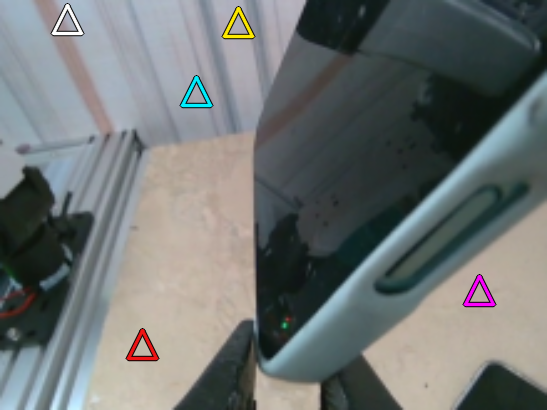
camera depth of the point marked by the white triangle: 24.8in.
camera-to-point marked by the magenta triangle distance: 16.3in.
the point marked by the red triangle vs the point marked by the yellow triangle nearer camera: The point marked by the red triangle.
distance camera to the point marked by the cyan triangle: 28.3in.
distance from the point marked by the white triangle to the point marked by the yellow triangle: 10.0in.
